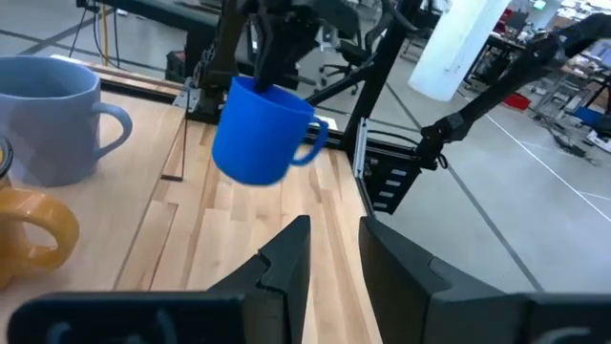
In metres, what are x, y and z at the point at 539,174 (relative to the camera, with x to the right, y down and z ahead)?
(2.641, -0.011, 3.487)

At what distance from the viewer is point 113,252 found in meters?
0.262

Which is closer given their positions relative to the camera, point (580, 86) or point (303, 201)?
point (303, 201)

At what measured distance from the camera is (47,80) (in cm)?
30.2

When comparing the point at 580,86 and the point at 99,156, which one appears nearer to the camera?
the point at 99,156

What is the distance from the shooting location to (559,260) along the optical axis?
2278 mm

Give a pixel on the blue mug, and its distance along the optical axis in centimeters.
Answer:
(263, 129), 27.7 centimeters

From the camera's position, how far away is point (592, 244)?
2607 millimetres

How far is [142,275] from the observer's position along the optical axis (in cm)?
40.7

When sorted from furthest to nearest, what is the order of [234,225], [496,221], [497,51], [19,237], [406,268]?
1. [497,51]
2. [496,221]
3. [234,225]
4. [19,237]
5. [406,268]

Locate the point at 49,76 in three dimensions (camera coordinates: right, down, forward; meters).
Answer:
(-0.256, -0.097, 0.302)

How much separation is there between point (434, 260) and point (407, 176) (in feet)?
2.837

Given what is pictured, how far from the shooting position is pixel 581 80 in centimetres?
437.9

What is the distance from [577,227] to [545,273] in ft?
3.454

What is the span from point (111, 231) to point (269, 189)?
1.179 feet

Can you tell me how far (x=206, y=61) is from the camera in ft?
2.086

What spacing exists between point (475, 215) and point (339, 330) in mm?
2370

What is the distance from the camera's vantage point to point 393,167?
0.877 metres
